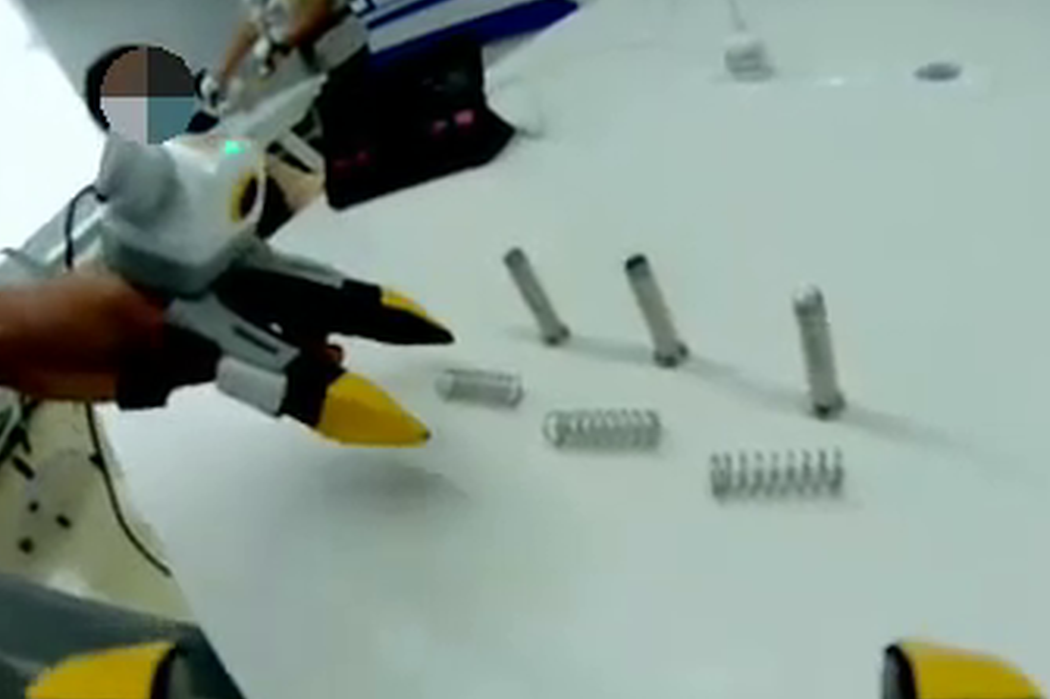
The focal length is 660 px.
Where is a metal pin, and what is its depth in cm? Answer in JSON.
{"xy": [669, 346], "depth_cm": 30.4}
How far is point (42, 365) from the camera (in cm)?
25.7
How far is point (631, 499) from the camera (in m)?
0.260
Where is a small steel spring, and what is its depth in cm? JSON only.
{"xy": [622, 424], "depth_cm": 28.5}
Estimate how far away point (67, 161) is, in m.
3.299
